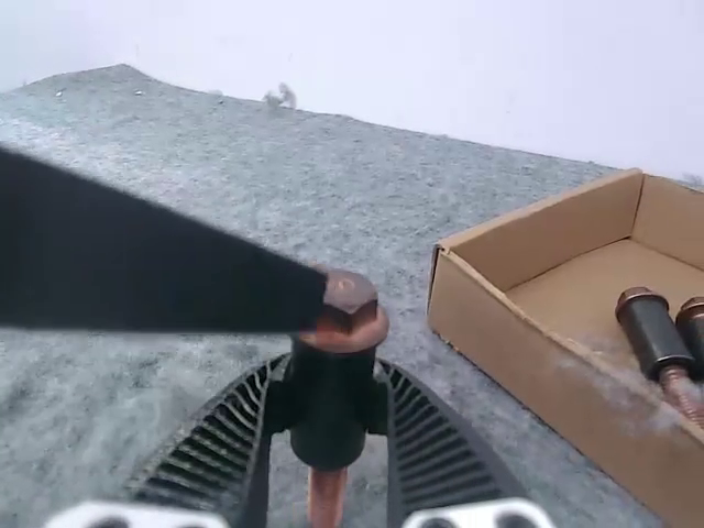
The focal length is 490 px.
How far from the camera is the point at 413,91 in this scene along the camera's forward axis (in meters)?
0.414

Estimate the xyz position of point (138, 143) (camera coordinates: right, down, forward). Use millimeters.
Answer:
(-179, -96, 396)

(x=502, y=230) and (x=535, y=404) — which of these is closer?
(x=535, y=404)

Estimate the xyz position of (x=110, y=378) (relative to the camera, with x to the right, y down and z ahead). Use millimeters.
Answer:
(-96, 44, 190)

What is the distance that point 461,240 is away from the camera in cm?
19.8

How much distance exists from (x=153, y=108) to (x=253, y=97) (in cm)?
9.5

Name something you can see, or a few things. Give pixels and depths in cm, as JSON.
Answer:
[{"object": "dark sleeve", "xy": [327, 429], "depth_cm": 11.5}, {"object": "copper-coloured bolt", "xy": [343, 311], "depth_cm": 10.1}]

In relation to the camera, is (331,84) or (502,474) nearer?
(502,474)

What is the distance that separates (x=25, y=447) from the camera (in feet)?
0.540

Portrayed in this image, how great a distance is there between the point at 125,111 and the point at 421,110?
0.274 m

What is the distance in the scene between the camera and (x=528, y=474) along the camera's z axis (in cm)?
15.9

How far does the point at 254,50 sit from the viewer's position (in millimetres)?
474

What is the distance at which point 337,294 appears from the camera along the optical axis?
0.104 meters

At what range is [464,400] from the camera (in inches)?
7.14

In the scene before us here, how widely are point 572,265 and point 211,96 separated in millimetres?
407

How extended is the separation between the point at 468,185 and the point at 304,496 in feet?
0.790

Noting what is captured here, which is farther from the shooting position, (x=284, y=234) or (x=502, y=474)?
(x=284, y=234)

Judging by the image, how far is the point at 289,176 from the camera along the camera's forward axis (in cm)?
34.6
